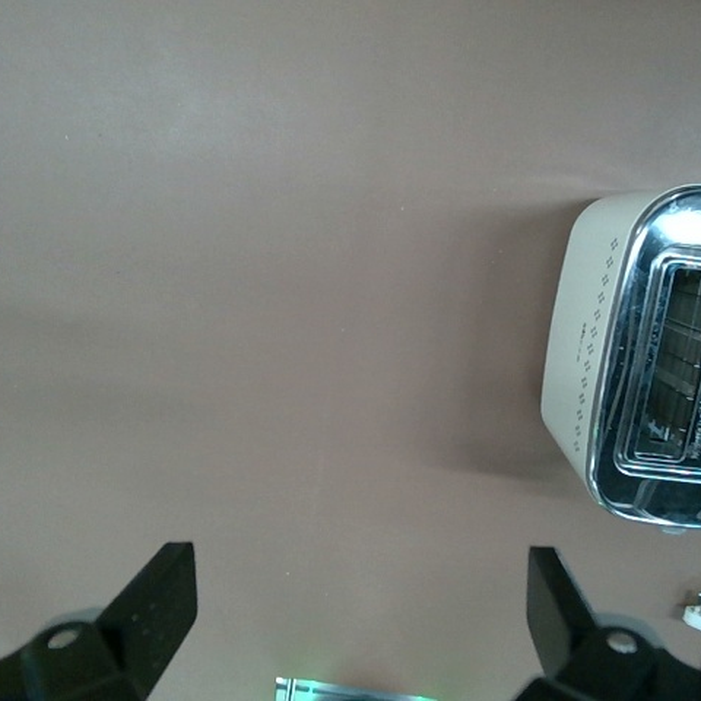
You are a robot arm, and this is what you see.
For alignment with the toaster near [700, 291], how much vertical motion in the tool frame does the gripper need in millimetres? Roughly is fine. 75 up
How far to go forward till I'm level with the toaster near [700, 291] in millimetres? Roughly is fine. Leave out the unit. 257
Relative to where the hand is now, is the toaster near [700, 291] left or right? right
